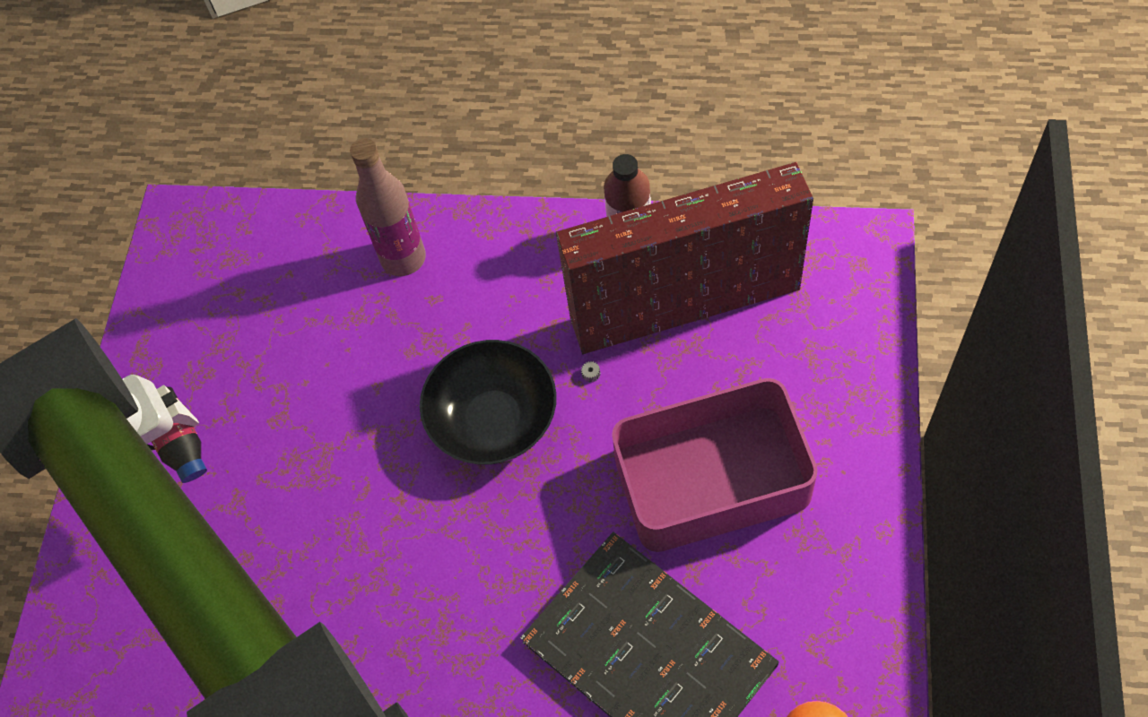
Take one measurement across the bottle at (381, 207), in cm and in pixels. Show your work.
Physical span ≈ 5.7 cm
Opposite edges: (361, 214), (407, 199)
Span in the image = √((407 - 361)² + (214 - 199)²) = 48 px
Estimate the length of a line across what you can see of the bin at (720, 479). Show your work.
Physical span ≈ 15.5 cm
Opposite edges: (696, 398), (735, 530)
Span in the image = √((735 - 696)² + (530 - 398)²) = 138 px
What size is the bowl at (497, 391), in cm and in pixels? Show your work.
Physical span ≈ 16.0 cm
Opposite edges: (440, 449), (534, 355)
Span in the image = √((534 - 440)² + (449 - 355)²) = 133 px
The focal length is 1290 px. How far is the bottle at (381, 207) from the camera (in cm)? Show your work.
Distance from the camera = focal length × physical span / span in the image = 1290 × 5.7 / 48 = 153.2 cm
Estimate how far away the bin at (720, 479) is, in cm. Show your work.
Distance from the camera = focal length × physical span / span in the image = 1290 × 15.5 / 138 = 144.9 cm
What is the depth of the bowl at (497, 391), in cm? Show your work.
Distance from the camera = focal length × physical span / span in the image = 1290 × 16.0 / 133 = 155.2 cm
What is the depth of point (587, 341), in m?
1.559
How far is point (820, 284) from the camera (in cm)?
160.5
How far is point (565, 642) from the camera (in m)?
1.404
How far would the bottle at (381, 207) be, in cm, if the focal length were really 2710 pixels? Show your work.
Distance from the camera = focal length × physical span / span in the image = 2710 × 5.7 / 48 = 321.8 cm
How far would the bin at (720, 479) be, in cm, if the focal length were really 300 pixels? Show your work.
Distance from the camera = focal length × physical span / span in the image = 300 × 15.5 / 138 = 33.7 cm
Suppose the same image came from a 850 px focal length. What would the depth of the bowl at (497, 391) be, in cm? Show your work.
Distance from the camera = focal length × physical span / span in the image = 850 × 16.0 / 133 = 102.3 cm
